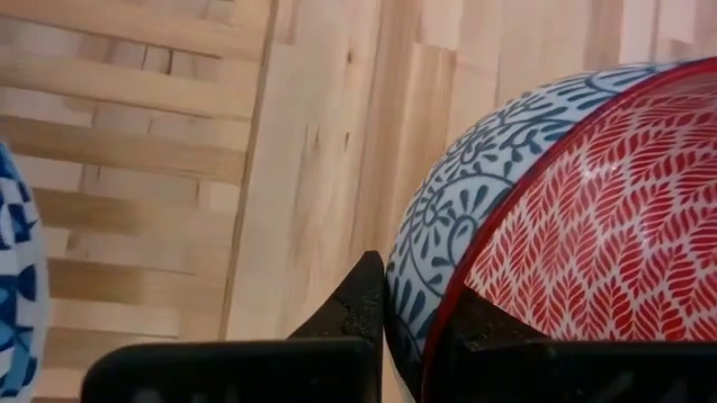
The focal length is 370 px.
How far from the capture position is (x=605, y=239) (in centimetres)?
13.0

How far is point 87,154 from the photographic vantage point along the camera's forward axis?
15.0cm

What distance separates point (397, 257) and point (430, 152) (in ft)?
0.935

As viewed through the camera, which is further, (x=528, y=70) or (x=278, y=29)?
(x=528, y=70)

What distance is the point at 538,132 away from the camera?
0.071 metres

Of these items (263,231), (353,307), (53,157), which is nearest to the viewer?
(353,307)

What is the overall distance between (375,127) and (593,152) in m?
0.246

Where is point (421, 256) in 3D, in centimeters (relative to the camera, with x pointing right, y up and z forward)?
(1.3, -1.1, 7.6)

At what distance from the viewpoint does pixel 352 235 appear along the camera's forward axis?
1.117 feet

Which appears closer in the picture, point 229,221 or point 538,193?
point 538,193

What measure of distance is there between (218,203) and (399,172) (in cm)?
21.9

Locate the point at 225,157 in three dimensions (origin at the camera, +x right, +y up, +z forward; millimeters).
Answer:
(-58, 19, 160)

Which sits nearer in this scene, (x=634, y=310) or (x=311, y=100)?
(x=634, y=310)

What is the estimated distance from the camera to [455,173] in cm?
8.2

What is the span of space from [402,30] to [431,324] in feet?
1.153

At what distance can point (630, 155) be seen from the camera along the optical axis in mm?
119

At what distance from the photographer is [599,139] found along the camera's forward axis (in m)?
0.114

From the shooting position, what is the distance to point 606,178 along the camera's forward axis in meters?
0.123

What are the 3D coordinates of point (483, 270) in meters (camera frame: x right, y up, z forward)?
(0.041, -0.023, 0.118)

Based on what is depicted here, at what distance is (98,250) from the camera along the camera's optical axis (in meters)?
0.149

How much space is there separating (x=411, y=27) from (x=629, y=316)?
32.0cm

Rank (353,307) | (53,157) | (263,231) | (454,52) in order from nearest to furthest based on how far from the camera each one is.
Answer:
(353,307) → (53,157) → (263,231) → (454,52)

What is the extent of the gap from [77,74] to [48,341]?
0.109 meters
